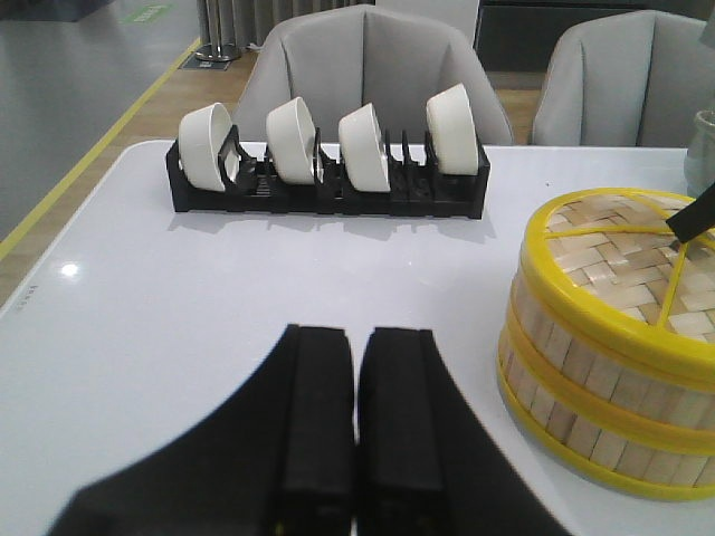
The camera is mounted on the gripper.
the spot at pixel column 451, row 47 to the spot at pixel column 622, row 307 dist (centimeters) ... 72.1
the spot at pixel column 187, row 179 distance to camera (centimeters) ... 69.9
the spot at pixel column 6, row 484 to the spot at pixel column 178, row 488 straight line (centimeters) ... 43.3
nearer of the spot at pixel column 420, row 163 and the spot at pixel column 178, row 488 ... spot at pixel column 178, row 488
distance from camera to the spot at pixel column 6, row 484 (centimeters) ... 40.0
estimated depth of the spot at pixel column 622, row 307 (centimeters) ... 36.2
